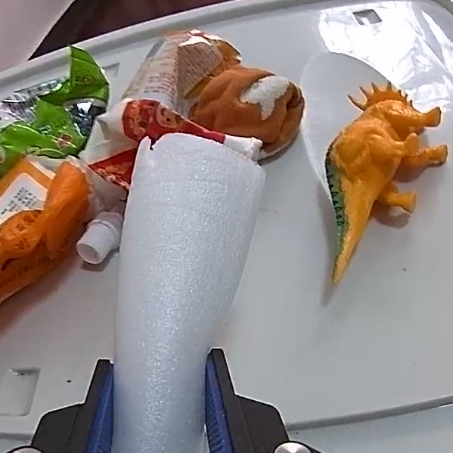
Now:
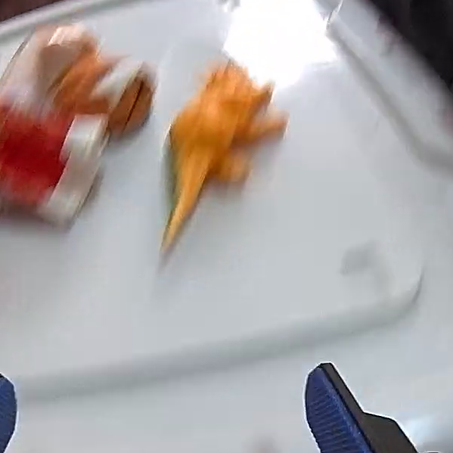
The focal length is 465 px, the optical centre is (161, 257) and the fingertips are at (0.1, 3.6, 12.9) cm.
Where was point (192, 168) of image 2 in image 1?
[359, 195]
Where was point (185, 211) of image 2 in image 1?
[353, 243]
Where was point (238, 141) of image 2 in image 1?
[402, 170]
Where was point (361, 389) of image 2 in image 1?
out of view
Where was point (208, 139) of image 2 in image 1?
[377, 164]
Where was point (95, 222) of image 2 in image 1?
[244, 248]
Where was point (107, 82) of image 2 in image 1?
[255, 93]
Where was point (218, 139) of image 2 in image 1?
[387, 165]
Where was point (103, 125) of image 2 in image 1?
[257, 138]
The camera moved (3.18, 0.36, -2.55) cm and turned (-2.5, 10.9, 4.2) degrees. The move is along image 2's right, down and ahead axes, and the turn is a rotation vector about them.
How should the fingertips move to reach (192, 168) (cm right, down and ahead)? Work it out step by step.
Same point in image 1: (359, 195)
Lens distortion: too large to triangulate
Estimated depth ≈ 22.7 cm
Right of the camera = (x − centre x) × depth / focal length = (192 − 161) × 22.7 / 465 = 1.5 cm
Down from the camera = (y − centre y) × depth / focal length = (168 − 257) × 22.7 / 465 = -4.3 cm
From the fingertips = (right, down, depth) − fingertips = (1.5, -4.3, 22.7) − (0.1, 3.6, 12.9) = (1.4, -7.9, 9.8) cm
Between the fingers? no
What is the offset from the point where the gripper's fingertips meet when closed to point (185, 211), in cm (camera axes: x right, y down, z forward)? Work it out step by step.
Same point in image 1: (353, 243)
Lens distortion: too large to triangulate
Estimated depth ≈ 22.3 cm
Right of the camera = (x − centre x) × depth / focal length = (185 − 161) × 22.3 / 465 = 1.2 cm
Down from the camera = (y − centre y) × depth / focal length = (211 − 257) × 22.3 / 465 = -2.2 cm
From the fingertips = (right, down, depth) − fingertips = (1.2, -2.2, 22.3) − (0.1, 3.6, 12.9) = (1.1, -5.8, 9.4) cm
Between the fingers? no
